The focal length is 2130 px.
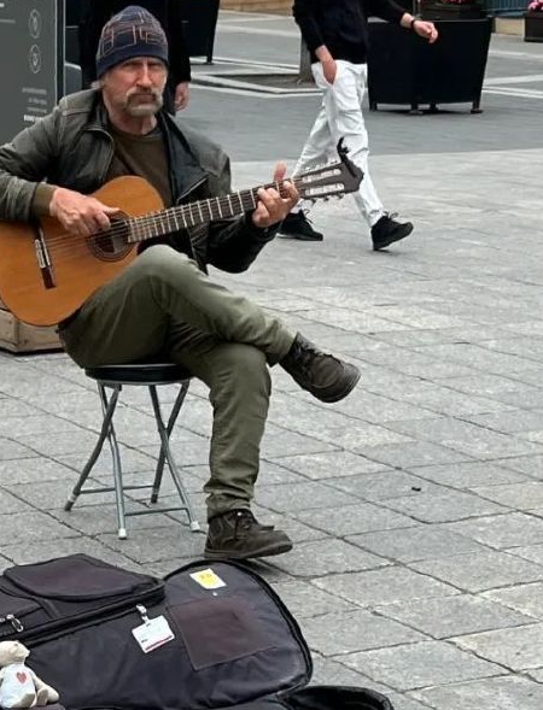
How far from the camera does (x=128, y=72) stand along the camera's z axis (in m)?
6.28

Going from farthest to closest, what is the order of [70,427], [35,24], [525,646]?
[35,24] > [70,427] > [525,646]

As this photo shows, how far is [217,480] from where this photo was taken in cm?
600

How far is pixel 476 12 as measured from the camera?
28.0 metres

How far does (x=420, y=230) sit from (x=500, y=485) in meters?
5.69

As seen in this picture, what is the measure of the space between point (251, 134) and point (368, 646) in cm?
1310

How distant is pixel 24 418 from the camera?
782cm

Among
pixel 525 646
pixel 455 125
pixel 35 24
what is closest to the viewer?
pixel 525 646

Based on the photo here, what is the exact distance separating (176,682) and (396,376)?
403cm

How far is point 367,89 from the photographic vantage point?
69.0 feet

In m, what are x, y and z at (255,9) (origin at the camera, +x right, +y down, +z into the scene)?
(-0.28, -5.98, 36.79)

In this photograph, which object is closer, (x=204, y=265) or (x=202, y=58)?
(x=204, y=265)

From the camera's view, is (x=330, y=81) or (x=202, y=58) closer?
(x=330, y=81)

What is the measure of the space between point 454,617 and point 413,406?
2504 mm

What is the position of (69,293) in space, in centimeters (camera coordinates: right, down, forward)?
(-59, -18, 624)

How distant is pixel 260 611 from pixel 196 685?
0.31 metres

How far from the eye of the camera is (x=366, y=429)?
7.72 meters

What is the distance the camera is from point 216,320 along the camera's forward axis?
6037mm

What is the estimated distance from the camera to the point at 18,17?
1028 cm

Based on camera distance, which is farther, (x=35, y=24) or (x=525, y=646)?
(x=35, y=24)

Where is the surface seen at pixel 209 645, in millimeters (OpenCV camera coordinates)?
(-139, 649, 4760)

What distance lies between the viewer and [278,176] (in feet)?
19.9

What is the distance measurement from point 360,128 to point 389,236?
2.04ft
